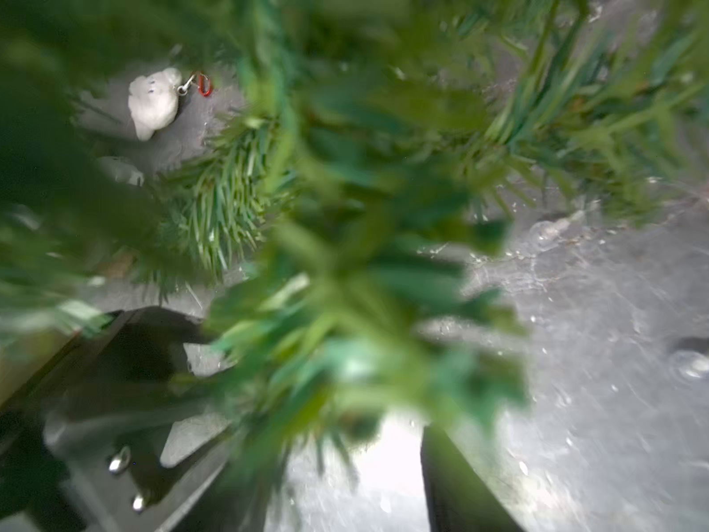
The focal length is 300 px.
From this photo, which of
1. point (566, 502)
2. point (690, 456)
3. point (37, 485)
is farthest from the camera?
point (566, 502)

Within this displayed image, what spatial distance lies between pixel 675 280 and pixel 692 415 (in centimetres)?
6.9

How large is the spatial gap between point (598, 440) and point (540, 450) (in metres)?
0.033

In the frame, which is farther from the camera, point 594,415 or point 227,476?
point 594,415

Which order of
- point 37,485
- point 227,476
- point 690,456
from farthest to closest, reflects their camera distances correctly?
1. point 690,456
2. point 37,485
3. point 227,476

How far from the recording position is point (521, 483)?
0.658ft

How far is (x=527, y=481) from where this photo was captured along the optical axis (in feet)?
0.654

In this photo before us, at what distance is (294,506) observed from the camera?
28.3cm

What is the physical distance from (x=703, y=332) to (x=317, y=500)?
300 millimetres

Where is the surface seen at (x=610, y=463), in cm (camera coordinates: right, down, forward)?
(15.4, 11.1, 18.1)

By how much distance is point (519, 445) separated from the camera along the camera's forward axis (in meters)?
0.202

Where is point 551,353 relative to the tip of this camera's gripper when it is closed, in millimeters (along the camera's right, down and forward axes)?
(130, 3, 102)

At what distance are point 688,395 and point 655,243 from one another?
8.0 cm

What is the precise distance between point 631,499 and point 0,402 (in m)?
0.313

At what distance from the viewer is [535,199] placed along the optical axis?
20.5 centimetres

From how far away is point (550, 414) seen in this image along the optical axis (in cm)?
19.6

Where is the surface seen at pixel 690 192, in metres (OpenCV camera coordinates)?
(0.190, -0.039, 0.171)

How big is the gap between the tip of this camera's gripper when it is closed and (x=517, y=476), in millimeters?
174

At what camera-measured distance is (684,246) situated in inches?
6.73

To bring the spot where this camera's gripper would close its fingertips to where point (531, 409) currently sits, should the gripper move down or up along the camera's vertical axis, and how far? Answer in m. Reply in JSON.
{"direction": "down", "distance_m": 0.039}

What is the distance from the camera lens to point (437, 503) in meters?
0.078

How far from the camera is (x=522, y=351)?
0.205 metres

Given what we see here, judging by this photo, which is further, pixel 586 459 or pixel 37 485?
pixel 586 459

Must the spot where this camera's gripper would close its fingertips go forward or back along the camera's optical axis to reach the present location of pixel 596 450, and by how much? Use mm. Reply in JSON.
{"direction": "forward", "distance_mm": 89}

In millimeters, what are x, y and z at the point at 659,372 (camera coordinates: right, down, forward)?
(175, 57, 173)

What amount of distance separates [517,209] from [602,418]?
0.432 feet
